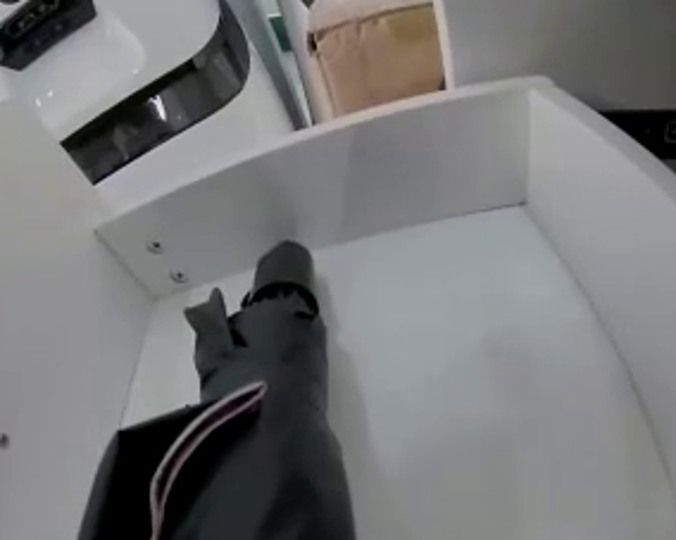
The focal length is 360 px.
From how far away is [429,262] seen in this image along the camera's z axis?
9.24 inches

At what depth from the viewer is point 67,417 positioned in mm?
151

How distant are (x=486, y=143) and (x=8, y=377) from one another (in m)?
0.298

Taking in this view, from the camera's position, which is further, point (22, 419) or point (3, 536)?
point (22, 419)

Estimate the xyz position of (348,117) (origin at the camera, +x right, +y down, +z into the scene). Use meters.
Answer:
(0.008, -0.090, 0.218)

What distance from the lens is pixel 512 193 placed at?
0.249 m

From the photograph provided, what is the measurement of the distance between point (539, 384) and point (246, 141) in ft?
2.101

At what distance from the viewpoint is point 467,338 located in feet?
0.623

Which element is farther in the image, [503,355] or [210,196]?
[210,196]

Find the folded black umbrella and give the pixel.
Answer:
(274,460)

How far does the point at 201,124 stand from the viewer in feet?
1.990

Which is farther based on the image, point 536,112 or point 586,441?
point 536,112

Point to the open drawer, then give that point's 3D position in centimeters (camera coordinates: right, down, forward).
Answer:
[539,362], at (10.2, 4.1, 17.2)

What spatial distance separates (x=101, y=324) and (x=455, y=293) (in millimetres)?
225

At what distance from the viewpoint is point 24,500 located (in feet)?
0.343

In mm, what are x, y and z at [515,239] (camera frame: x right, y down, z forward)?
(114, -23, 235)

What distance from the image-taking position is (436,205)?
0.829ft

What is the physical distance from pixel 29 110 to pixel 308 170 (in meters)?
0.193

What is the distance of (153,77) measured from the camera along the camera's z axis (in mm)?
535
